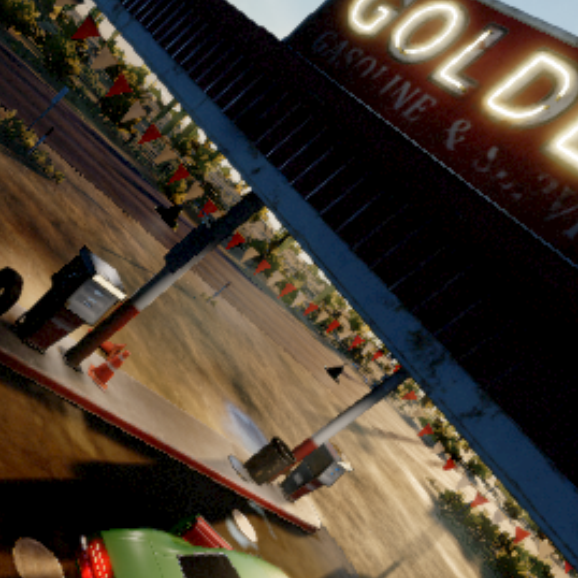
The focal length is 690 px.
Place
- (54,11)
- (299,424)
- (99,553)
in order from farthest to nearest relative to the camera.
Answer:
(54,11)
(299,424)
(99,553)

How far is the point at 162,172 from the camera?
35.7 meters

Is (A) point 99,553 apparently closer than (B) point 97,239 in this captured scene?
Yes

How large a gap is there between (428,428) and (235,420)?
4.63 m

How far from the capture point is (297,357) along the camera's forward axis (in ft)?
103

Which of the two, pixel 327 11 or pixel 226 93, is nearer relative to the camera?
pixel 226 93

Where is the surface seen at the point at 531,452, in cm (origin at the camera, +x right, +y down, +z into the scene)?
(93, 65, 293)

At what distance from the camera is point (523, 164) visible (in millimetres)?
6138

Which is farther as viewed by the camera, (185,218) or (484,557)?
(484,557)

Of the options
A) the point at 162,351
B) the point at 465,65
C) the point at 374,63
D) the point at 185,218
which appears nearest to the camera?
the point at 465,65

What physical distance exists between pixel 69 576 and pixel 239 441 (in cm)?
933

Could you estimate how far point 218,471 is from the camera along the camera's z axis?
12.6m

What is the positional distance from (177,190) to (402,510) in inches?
704

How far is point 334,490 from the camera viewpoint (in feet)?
67.8

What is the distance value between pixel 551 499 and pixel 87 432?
780 cm

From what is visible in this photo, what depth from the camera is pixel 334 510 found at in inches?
754

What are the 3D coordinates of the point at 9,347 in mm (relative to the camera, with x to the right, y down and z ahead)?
(-3776, 783, 8734)

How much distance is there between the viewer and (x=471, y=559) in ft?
112

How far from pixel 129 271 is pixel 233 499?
22.9 ft

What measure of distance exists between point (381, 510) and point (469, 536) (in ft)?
51.2

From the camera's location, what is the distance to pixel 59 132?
71.0 feet

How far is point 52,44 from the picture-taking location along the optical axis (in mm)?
28254

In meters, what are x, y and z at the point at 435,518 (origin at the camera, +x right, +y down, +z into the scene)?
(6.41, 10.61, 33.07)
